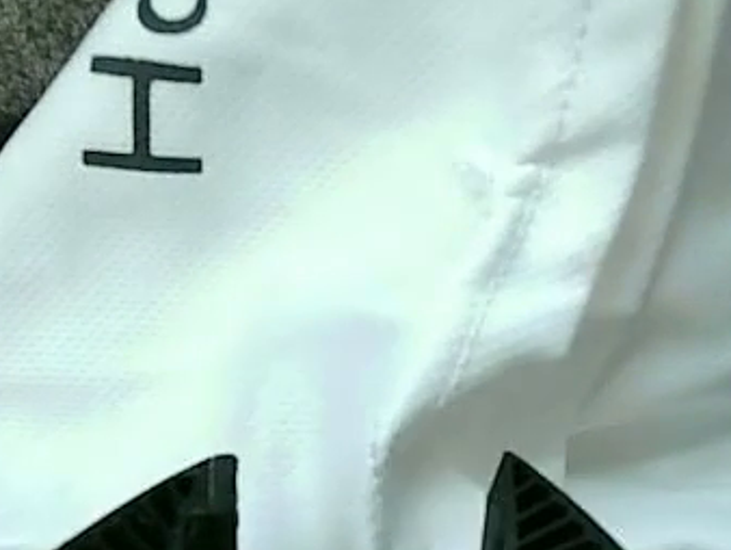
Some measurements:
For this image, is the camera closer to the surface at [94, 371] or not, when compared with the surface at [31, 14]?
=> yes
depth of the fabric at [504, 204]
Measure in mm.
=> 143 mm
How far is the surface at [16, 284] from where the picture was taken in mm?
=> 149 mm
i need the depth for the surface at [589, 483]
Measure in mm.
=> 155 mm
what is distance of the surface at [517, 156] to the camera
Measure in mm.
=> 144 mm
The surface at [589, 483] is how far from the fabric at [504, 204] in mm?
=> 47 mm
